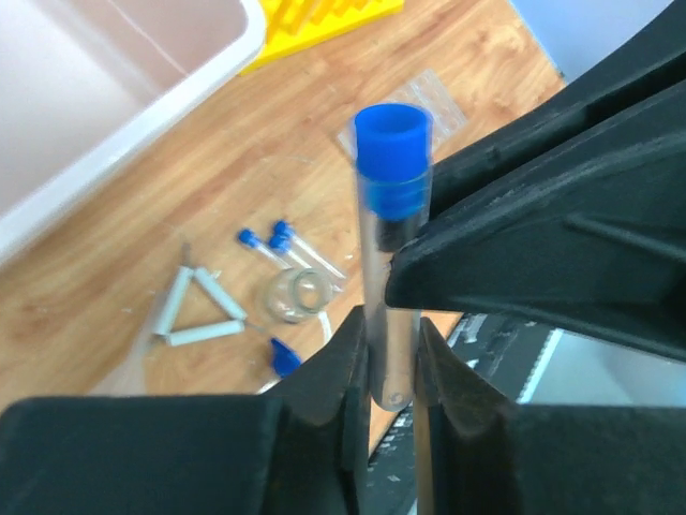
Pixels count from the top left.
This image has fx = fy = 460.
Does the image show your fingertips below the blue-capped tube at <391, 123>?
Yes.
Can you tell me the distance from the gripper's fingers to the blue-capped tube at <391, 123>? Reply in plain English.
Measured at the fingertips, my distance to the blue-capped tube at <391, 123> is 8.8 cm.
